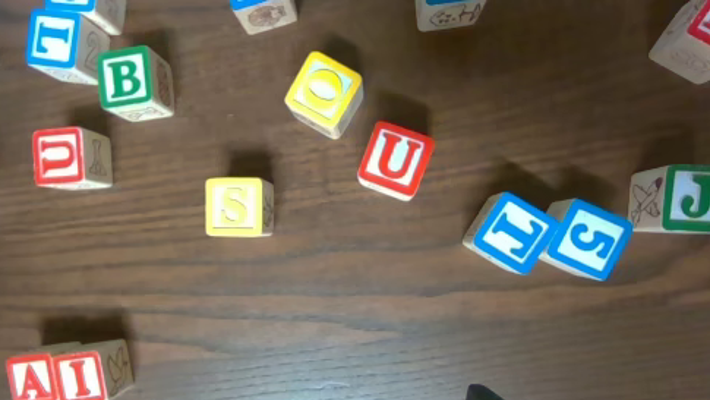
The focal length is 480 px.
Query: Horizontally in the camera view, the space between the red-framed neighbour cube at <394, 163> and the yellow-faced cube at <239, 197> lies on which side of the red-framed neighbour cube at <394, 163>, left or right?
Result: Left
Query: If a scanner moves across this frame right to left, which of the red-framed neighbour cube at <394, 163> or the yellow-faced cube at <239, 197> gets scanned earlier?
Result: The red-framed neighbour cube
